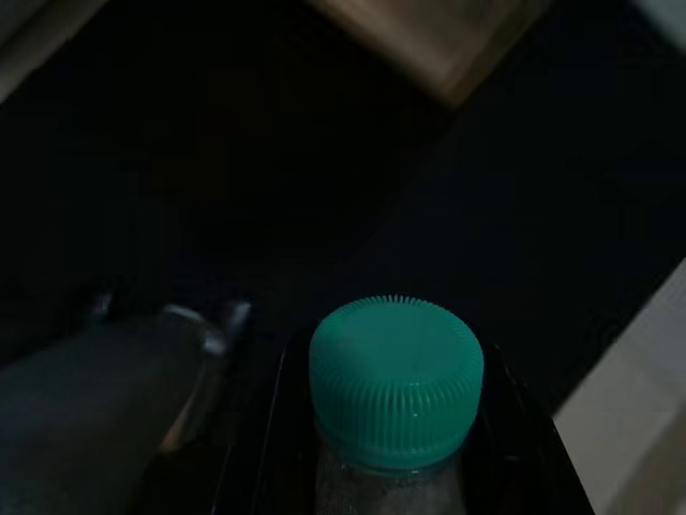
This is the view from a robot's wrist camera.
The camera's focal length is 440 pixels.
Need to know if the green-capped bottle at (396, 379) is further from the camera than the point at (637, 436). no
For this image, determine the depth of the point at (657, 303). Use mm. 633 mm
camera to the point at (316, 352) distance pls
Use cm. 7.0 cm
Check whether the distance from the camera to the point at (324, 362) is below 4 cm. no
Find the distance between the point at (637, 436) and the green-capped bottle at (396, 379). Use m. 0.724 m
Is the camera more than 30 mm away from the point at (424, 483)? yes
